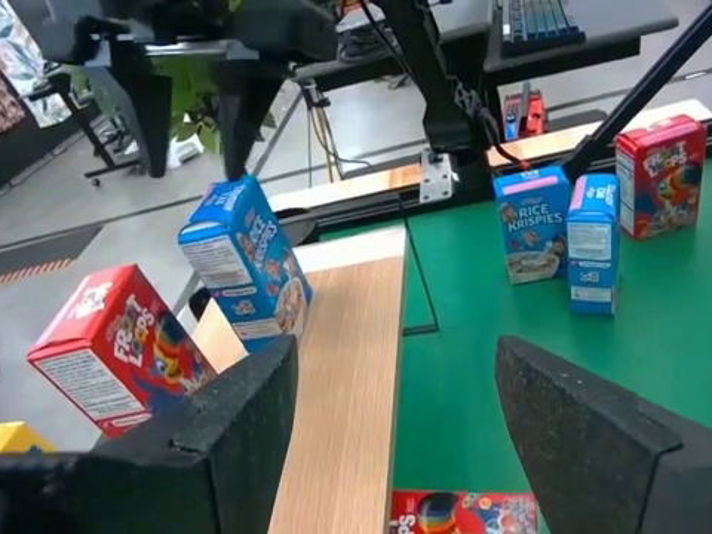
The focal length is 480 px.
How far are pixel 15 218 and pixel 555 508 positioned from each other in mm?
5143

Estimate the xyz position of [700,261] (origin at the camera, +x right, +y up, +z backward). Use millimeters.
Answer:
(365, 5, -506)

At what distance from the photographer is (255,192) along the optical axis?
0.356m

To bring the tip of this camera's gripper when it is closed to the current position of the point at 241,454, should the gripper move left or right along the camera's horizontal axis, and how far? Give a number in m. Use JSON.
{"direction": "left", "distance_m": 0.026}

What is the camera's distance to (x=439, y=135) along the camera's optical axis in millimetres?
654

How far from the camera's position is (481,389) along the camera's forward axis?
46.9 cm

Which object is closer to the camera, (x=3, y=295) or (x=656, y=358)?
(x=656, y=358)

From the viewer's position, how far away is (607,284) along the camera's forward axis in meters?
0.461

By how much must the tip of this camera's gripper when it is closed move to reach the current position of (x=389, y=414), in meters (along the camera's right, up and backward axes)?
(0.011, -0.073, -0.193)

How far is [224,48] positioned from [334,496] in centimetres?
26.7

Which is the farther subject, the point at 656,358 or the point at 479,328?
the point at 479,328

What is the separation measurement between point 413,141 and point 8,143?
164.84 inches

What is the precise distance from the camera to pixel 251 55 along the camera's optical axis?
263 mm

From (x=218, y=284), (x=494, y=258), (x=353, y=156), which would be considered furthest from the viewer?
(x=353, y=156)

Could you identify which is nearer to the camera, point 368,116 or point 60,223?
point 368,116

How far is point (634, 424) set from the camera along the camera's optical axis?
65mm

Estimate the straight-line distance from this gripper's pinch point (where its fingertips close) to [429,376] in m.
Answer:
0.410

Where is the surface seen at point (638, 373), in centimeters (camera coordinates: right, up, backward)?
(25.4, -9.5, -43.0)

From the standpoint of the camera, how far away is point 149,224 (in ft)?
10.469

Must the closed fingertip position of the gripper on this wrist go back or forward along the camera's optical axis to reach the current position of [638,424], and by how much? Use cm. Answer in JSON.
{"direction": "back", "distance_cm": 4.4}

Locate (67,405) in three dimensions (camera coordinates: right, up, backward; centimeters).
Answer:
(-120.6, -58.0, -198.3)

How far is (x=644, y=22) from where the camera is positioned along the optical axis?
0.914 meters

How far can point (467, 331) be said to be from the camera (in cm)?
53.4

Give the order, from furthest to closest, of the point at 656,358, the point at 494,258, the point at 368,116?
the point at 368,116 > the point at 494,258 > the point at 656,358

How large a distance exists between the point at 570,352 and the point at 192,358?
1.157ft

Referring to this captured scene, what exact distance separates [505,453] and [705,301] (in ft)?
0.832

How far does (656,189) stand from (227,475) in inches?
22.87
